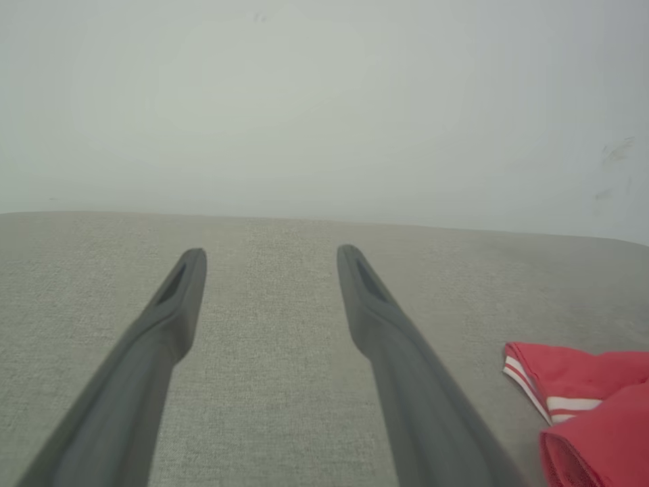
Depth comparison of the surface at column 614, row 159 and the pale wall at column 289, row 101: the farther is the surface at column 614, row 159.
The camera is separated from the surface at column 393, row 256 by 41 centimetres.
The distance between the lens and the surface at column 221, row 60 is 50 centimetres.
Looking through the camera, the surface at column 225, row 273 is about 33 centimetres away.
